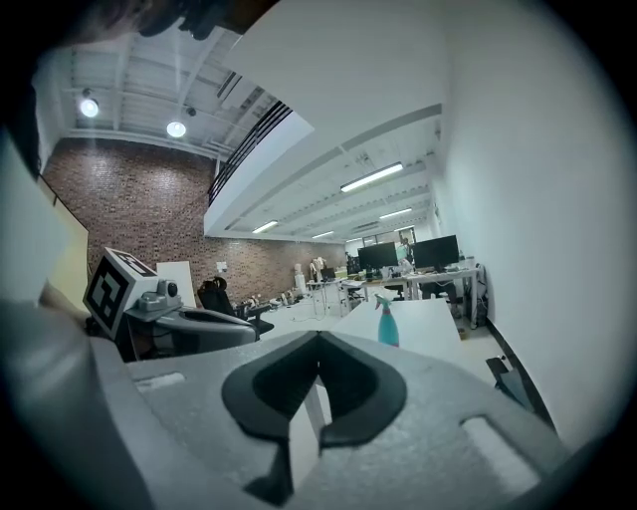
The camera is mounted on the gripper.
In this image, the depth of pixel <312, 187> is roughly 3.24m.
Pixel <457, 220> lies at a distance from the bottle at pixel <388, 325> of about 2.72m.
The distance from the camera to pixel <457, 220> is 2.00m.
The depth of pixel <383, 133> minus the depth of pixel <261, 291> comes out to -3.37m.
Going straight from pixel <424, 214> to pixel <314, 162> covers 4.75m.
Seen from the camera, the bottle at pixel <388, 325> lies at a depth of 0.49m.
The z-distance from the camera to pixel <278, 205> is 3.84m.
